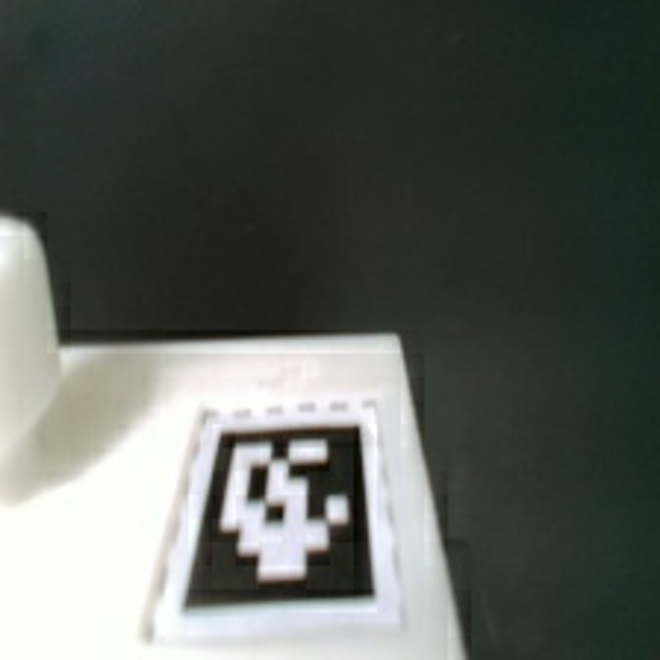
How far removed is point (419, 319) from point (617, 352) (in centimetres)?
6.5

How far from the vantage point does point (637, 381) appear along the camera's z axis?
0.154 metres

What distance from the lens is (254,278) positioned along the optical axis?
0.452 feet

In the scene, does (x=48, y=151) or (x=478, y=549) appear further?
(x=478, y=549)

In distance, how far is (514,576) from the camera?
0.547 ft

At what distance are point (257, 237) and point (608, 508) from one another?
0.132 metres

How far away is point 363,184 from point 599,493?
104mm

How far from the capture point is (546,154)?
5.34 inches

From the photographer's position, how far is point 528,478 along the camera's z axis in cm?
15.9

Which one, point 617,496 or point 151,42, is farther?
point 617,496

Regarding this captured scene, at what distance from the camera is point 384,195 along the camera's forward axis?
0.443ft

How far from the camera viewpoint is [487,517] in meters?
0.161

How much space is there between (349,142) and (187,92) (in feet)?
0.146

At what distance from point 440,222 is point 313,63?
4.5cm

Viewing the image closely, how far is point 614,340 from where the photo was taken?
5.90 inches

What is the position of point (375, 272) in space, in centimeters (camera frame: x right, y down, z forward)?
(1.2, -0.9, 14.0)

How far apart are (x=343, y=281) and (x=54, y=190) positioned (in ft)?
0.267

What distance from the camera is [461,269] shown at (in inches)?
5.57

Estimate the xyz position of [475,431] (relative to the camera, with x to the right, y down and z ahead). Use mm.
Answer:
(47, 20, 153)

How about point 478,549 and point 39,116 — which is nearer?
point 39,116

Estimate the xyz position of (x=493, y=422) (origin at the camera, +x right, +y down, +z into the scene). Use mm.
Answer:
(52, 18, 153)
